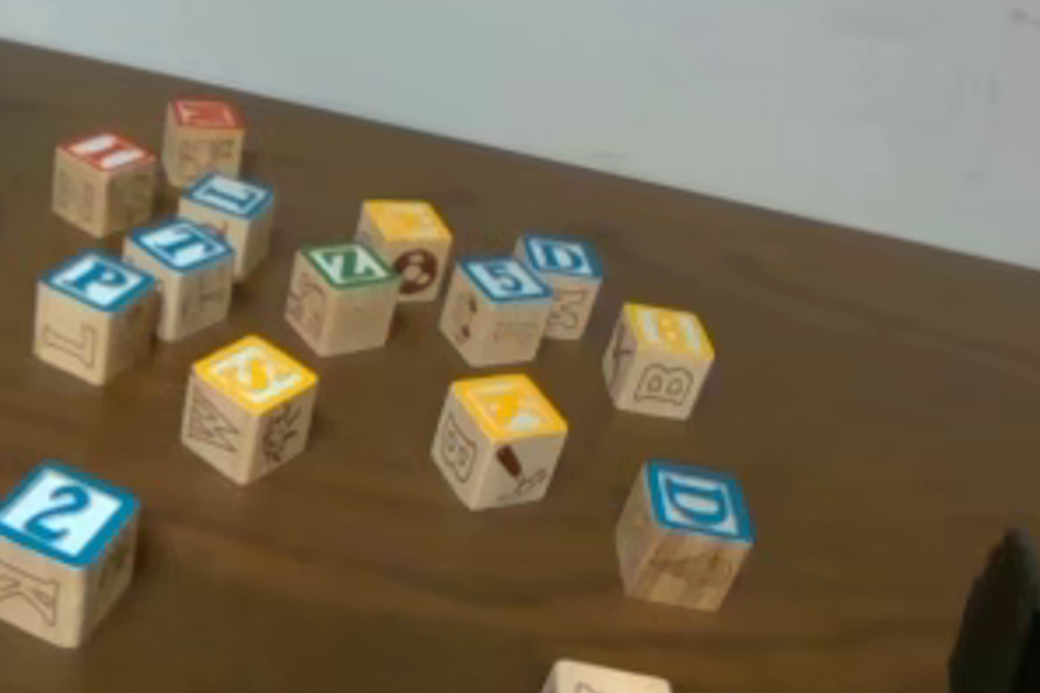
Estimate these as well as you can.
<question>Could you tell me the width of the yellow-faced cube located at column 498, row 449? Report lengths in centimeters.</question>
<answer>About 4.2 centimeters, judging by the image.</answer>
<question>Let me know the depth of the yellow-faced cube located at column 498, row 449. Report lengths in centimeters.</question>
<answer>The yellow-faced cube located at column 498, row 449 sits about 35.6 centimeters away.</answer>
